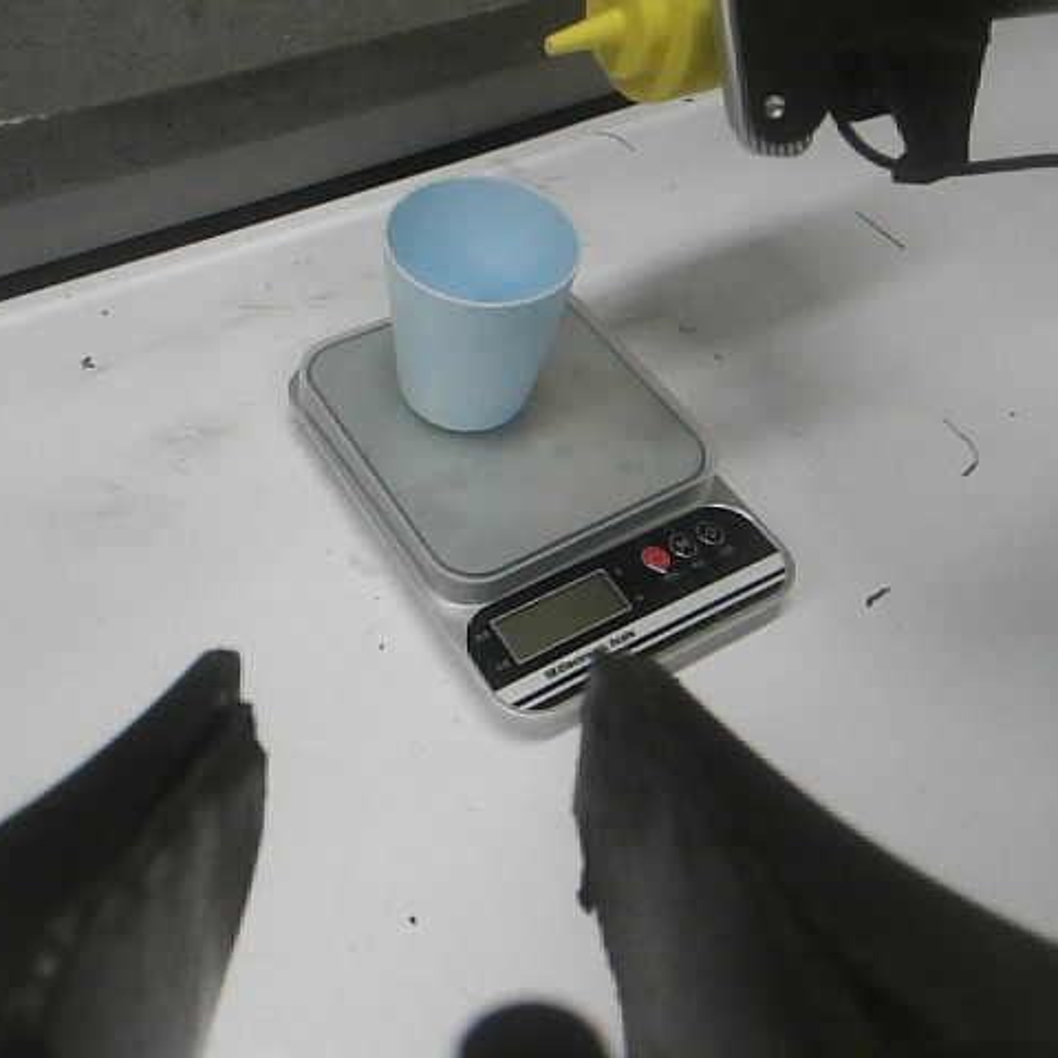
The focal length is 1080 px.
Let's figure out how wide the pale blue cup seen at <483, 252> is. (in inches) around 2.5 inches
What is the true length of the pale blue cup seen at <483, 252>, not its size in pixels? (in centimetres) around 9.9 centimetres
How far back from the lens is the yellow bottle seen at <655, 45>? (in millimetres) around 376 millimetres
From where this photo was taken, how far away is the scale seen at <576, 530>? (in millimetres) around 428 millimetres
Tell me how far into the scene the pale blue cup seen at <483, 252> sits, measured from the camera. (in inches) around 17.3 inches
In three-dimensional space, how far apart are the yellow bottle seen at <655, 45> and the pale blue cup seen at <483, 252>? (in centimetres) around 10.3 centimetres
